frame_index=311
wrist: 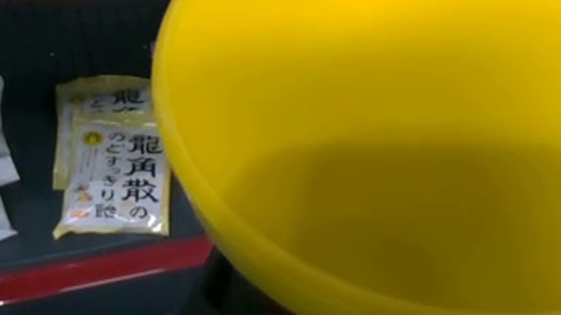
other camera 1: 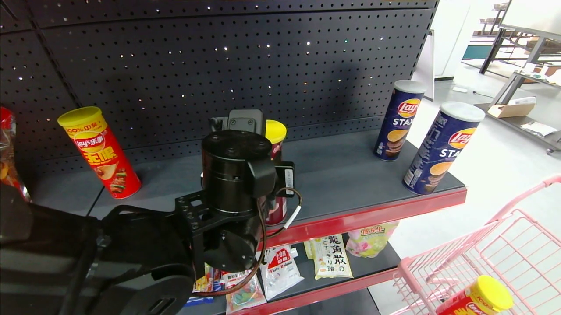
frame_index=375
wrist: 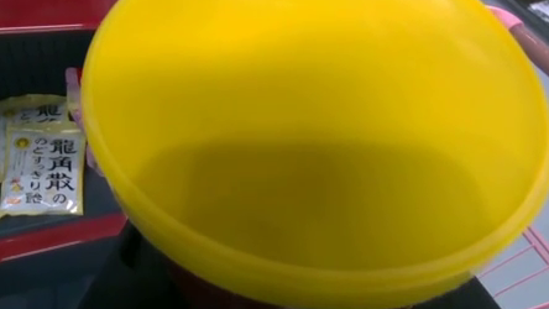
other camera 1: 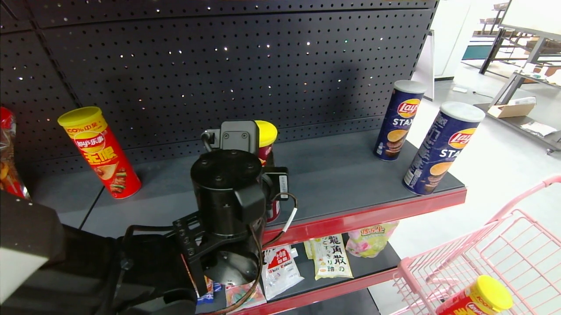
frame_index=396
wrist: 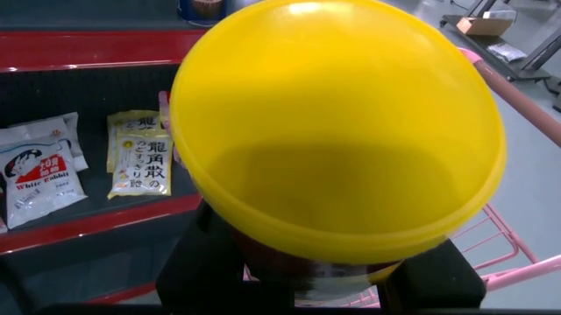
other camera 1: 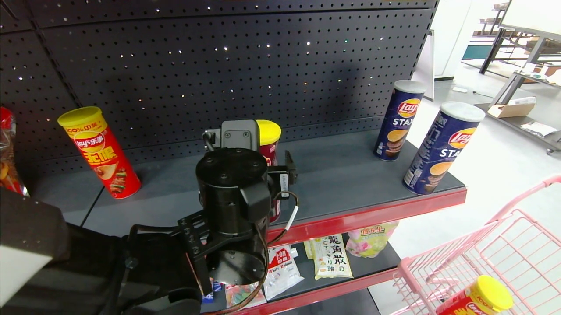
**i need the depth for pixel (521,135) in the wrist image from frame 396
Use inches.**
approx. 79.7 inches

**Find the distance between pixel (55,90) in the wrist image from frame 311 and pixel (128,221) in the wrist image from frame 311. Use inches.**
approx. 10.1 inches

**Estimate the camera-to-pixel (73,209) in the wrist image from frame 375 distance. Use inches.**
approx. 24.6 inches

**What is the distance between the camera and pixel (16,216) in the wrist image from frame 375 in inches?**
approx. 23.6 inches

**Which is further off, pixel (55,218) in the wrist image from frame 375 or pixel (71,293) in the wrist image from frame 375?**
pixel (71,293) in the wrist image from frame 375

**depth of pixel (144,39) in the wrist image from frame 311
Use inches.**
approx. 31.7 inches

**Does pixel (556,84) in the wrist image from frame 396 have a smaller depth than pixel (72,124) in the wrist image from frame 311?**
no

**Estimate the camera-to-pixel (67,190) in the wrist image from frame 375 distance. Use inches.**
approx. 24.9 inches

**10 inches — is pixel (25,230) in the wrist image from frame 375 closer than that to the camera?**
no

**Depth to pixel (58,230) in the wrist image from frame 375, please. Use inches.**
approx. 24.3 inches

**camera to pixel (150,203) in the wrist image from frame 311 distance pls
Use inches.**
approx. 27.5 inches

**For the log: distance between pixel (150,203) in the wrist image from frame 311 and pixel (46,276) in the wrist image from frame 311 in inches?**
approx. 5.6 inches

